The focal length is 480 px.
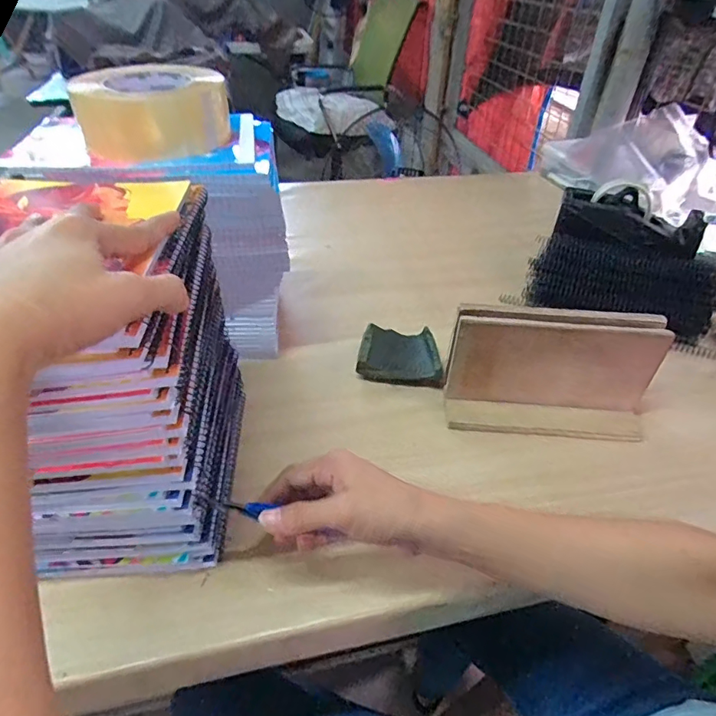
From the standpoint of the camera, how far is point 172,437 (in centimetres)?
28.1

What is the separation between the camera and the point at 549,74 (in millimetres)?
1465

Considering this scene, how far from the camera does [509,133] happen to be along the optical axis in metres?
1.684

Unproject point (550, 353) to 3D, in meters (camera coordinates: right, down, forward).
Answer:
(0.185, -0.004, 0.460)

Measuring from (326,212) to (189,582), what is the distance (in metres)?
0.684

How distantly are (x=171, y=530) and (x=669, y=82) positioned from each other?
4.833ft

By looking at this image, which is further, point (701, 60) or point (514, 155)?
point (514, 155)

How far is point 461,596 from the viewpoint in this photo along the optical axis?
366 mm

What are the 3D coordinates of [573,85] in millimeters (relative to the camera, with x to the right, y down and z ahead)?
(604, -766, 1345)

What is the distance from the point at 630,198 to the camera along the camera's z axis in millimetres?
748

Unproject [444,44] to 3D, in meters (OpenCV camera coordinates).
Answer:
(0.350, -1.270, 1.942)

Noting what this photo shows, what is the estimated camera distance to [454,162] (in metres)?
1.950

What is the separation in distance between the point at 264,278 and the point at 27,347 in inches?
12.98

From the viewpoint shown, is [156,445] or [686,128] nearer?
[156,445]

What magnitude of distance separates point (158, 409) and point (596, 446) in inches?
16.30

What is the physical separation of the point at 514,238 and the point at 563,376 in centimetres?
42.8

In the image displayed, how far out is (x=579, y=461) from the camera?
465 mm

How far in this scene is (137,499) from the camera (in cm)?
30.5

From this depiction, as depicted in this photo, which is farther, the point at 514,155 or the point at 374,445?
the point at 514,155

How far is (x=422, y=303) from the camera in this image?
68.7cm

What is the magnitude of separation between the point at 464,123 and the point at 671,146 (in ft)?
3.704

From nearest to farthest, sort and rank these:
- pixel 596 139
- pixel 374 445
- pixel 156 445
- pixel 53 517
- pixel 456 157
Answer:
pixel 156 445 < pixel 53 517 < pixel 374 445 < pixel 596 139 < pixel 456 157

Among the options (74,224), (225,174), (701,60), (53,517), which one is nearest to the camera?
(74,224)
